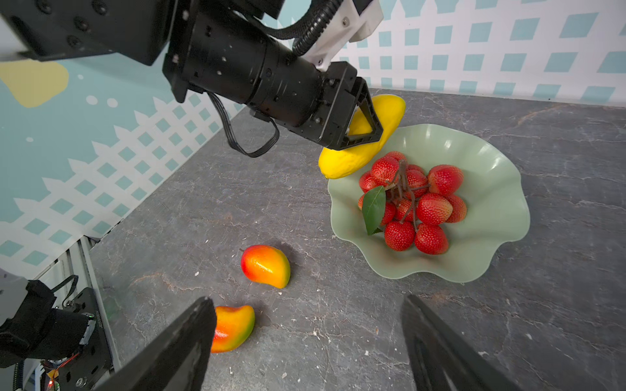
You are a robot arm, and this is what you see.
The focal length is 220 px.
The pale green fruit bowl at <491, 189> lies roughly 29.4 cm from the fingertips.
The long yellow fruit at <341, 162> is positioned to the gripper's right.
In the gripper's forward direction, the gap from the tips to the long yellow fruit at <341, 162> measures 18.9 cm.
